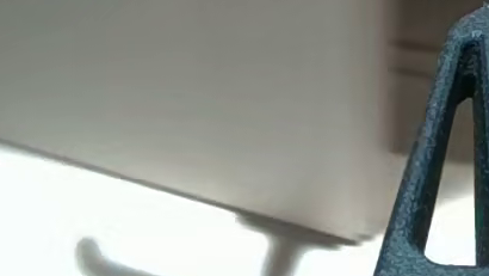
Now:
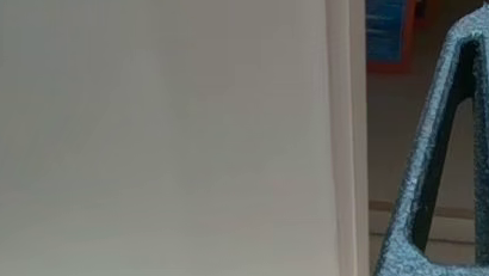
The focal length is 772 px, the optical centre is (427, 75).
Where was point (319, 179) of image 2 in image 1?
[337, 31]
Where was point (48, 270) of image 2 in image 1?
[69, 100]
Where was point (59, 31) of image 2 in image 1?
out of view
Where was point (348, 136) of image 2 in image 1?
out of view
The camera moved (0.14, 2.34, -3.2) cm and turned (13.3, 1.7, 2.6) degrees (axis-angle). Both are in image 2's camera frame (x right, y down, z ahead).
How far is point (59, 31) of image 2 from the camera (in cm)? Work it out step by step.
Match in image 1: out of view, so can't triangulate
Depth ≈ 58.0 cm
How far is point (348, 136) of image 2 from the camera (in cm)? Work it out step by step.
Match in image 1: out of view, so can't triangulate
Depth ≈ 59.6 cm
